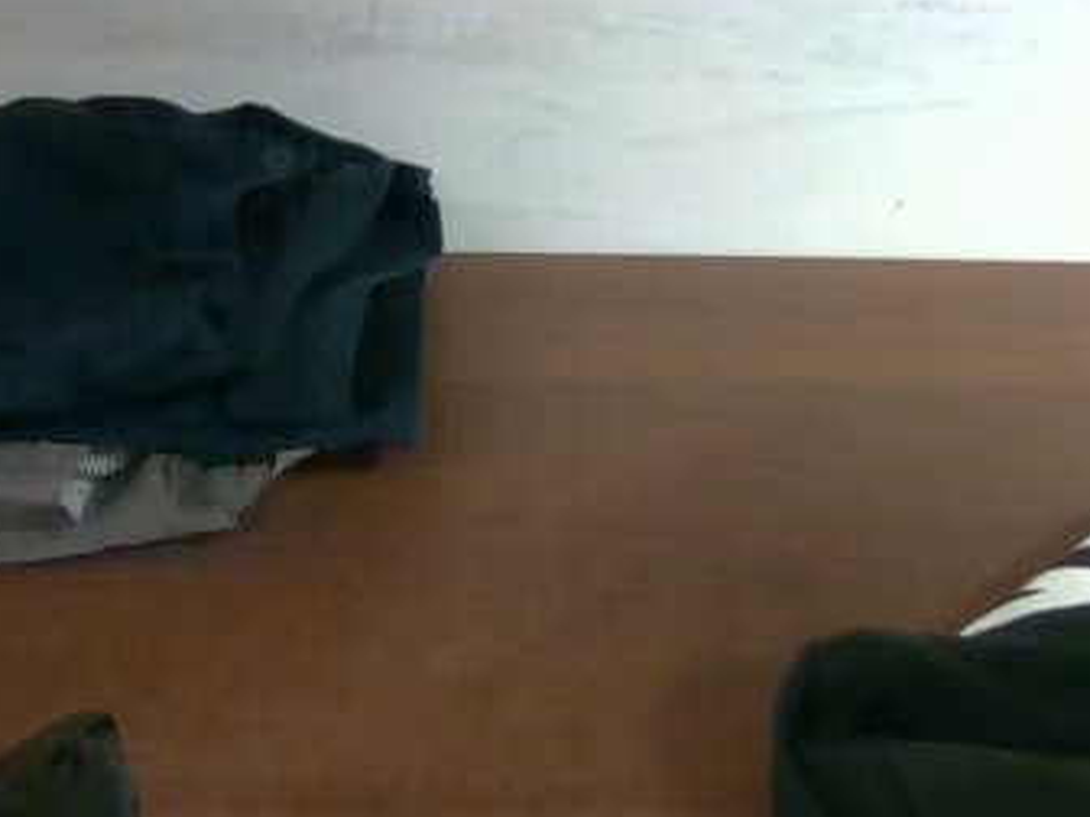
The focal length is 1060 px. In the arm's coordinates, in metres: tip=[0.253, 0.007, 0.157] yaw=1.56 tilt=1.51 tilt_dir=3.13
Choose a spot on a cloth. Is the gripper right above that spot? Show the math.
Cloth: pixel (60, 303)
Spot straight below the gripper: below the image
Offset right in the image ~ -0.229 m
Offset up in the image ~ 0.303 m
Image right, in the arm's axes = (cos(yaw), sin(yaw)) = (cos(1.56), sin(1.56)) = (0.011, 1.000)
Image up, in the arm's axes = (-sin(yaw), cos(yaw)) = (-1.000, 0.011)
Move = offset right * image right + offset up * image up = -0.229 * (0.011, 1.000) + 0.303 * (-1.000, 0.011) = (-0.306, -0.226) m
New position = tip + move = (0.253, 0.007) + (-0.306, -0.226) = (-0.053, -0.219) m
Length of the move = sqrt((-0.306)**2 + (-0.226)**2) = 0.380 m
Lined up (within 0.02 m)? 0.380 >= 0.02, so no
